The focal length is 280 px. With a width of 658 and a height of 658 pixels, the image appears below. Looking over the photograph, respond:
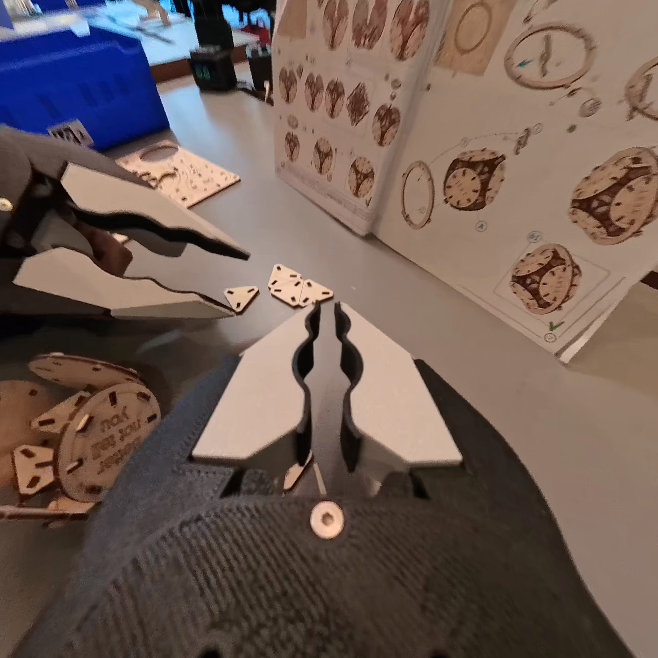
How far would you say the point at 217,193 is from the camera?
1.078 feet

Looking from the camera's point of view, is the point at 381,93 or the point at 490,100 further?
the point at 381,93

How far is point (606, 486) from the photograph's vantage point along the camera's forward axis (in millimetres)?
144

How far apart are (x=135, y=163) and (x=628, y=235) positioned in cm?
51.1

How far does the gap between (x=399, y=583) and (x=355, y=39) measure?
300 millimetres

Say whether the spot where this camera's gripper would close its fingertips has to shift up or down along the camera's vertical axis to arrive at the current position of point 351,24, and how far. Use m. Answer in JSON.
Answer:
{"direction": "up", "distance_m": 0.209}

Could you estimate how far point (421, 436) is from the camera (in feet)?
0.226

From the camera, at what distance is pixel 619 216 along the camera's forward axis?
14.9 cm

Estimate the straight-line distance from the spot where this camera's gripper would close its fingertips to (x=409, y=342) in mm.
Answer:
78

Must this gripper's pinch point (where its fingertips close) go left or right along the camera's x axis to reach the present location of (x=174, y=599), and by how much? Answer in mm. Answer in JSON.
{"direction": "left", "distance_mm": 23}

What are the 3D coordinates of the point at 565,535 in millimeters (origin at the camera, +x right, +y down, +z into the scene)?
(115, 100, 134)

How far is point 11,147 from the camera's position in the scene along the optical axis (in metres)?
0.138

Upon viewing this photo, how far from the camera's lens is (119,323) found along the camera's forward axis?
0.729 ft

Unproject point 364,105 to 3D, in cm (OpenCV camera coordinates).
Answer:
(2.8, -17.5, 21.6)

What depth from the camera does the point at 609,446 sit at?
0.154 metres

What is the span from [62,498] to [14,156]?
6.63 inches

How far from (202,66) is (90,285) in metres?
0.602

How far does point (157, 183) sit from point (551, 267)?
41.1 centimetres

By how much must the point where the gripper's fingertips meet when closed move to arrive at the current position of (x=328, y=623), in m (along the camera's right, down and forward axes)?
(0.000, 0.056, -0.114)

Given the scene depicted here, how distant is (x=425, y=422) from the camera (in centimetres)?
7.2

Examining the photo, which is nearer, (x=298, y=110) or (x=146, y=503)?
(x=146, y=503)

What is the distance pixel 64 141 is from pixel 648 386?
37.3cm

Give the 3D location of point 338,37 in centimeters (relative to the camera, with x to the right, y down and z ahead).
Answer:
(0.8, -22.6, 21.4)

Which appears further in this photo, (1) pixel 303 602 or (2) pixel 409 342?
(2) pixel 409 342

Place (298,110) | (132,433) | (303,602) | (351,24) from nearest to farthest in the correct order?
(303,602)
(132,433)
(351,24)
(298,110)

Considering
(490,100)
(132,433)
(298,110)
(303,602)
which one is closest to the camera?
(303,602)

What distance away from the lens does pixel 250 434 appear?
0.069 metres
